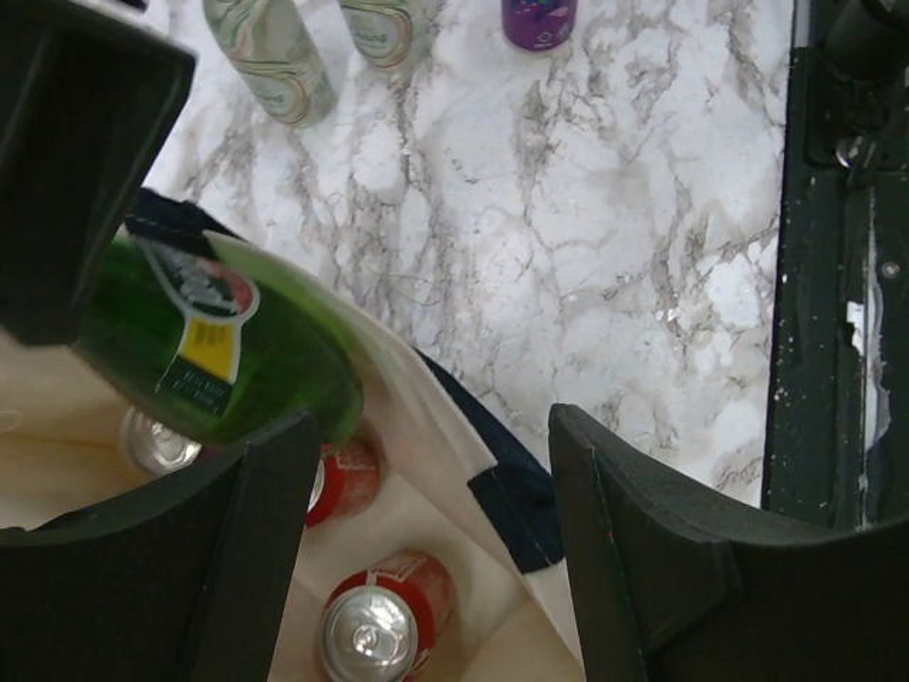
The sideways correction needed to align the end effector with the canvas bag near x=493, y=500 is 1.9 cm right.
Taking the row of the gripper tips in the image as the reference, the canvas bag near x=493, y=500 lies below it.
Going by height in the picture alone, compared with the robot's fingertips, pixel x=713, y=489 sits lower.
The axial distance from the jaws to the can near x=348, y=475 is 7.8 cm.
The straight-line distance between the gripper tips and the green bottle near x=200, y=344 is 8.2 cm.
